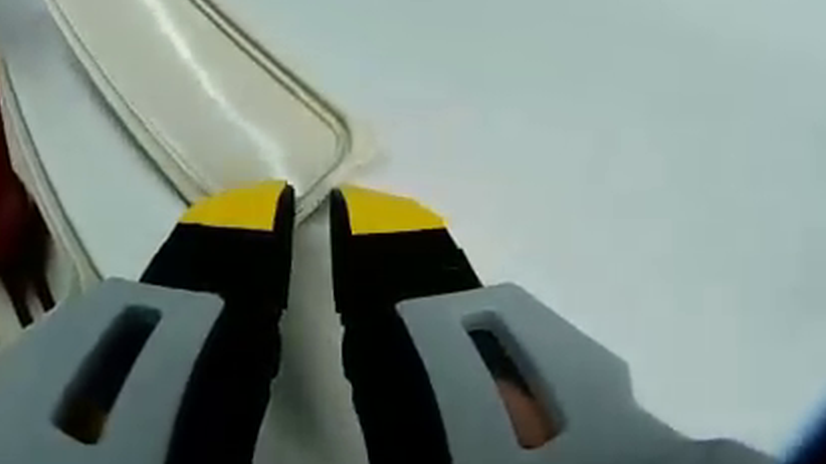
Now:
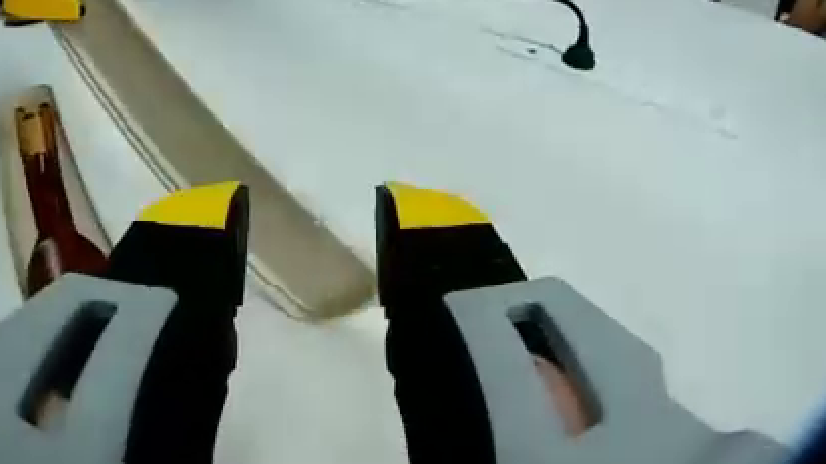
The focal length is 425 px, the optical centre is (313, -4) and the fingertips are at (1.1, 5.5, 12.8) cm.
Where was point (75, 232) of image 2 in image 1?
[6, 167]
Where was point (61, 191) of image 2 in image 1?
out of view
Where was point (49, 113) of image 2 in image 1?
out of view
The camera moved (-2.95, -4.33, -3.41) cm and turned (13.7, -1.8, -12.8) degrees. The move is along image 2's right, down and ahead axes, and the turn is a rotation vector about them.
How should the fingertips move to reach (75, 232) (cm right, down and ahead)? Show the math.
Match in image 1: (6, 167)
Lens distortion: too large to triangulate
Depth by eye ≈ 15.0 cm
Right of the camera ≈ -10.9 cm
Down from the camera ≈ 10.8 cm
Offset = (right, down, depth) - fingertips = (-10.9, 10.8, 15.0) - (1.1, 5.5, 12.8) = (-12.0, 5.3, 2.2) cm
Between the fingers? no
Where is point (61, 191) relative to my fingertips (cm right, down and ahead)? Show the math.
Match in image 1: out of view, so can't triangulate
Depth by eye ≈ 18.8 cm
Right of the camera ≈ -14.1 cm
Down from the camera ≈ 10.9 cm
Offset = (right, down, depth) - fingertips = (-14.1, 10.9, 18.8) - (1.1, 5.5, 12.8) = (-15.2, 5.4, 6.0) cm
Between the fingers? no
